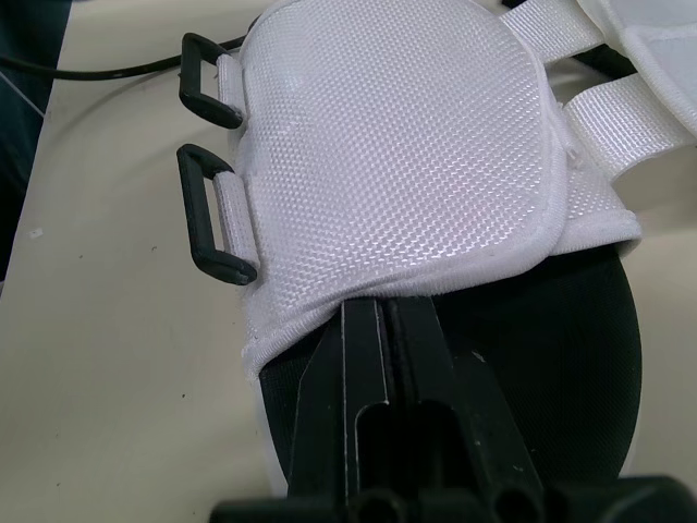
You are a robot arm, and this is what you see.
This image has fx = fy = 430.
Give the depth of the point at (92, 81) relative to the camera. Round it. about 21 centimeters
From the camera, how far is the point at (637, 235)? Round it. about 10 centimeters
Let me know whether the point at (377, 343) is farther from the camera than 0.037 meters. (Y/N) Y
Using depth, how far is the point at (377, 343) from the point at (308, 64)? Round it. about 9 centimeters
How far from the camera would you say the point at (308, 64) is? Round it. about 12 centimeters
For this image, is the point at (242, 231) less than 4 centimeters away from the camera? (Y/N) N
